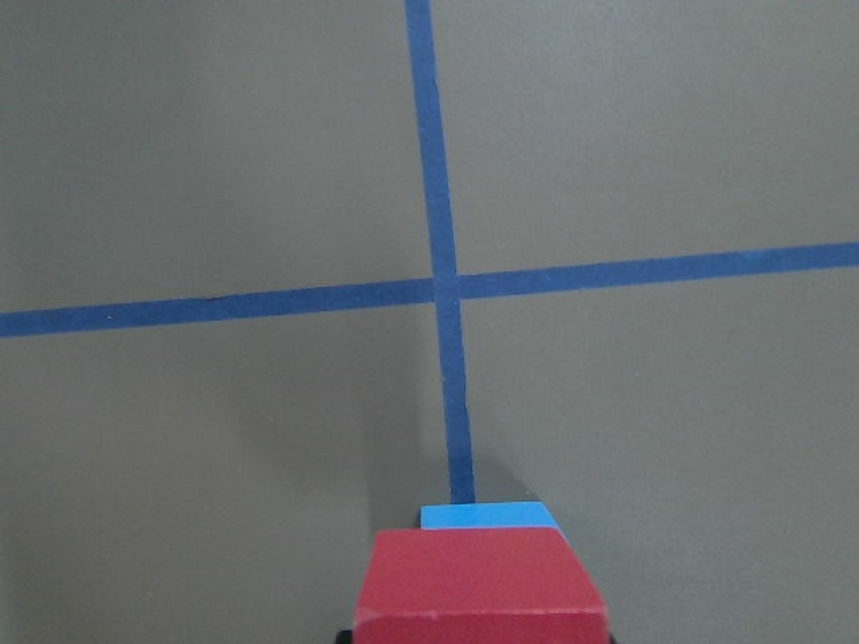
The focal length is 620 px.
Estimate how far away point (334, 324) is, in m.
0.252
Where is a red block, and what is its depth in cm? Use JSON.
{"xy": [490, 584], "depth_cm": 15.2}
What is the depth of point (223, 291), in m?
0.251
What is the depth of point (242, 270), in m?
0.251
